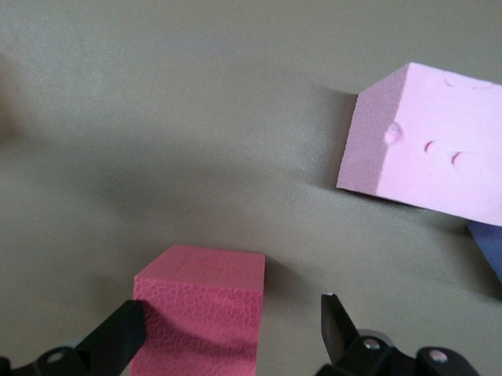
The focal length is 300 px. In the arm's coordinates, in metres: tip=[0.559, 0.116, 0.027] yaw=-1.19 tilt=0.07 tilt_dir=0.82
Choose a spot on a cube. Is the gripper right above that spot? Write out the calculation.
Cube: at (200, 314)
Where the gripper would land: (232, 299)
Gap right in the image ≈ -0.013 m
Gap up in the image ≈ 0.005 m, ignoring height (the point only appears below the landing spot because of the viewpoint)
Image right, in the arm's axes = (cos(yaw), sin(yaw)) = (cos(-1.19), sin(-1.19)) = (0.372, -0.928)
Image up, in the arm's axes = (-sin(yaw), cos(yaw)) = (0.928, 0.372)
Move = gap right * image right + gap up * image up = -0.013 * (0.372, -0.928) + 0.005 * (0.928, 0.372) = (0.000, 0.014) m
New position = tip + move = (0.559, 0.116) + (0.000, 0.014) = (0.559, 0.130) m
Distance to move = sqrt(0.000^2 + 0.014^2) = 0.014 m
Lined up (within 0.02 m)? 0.014 < 0.02, so yes
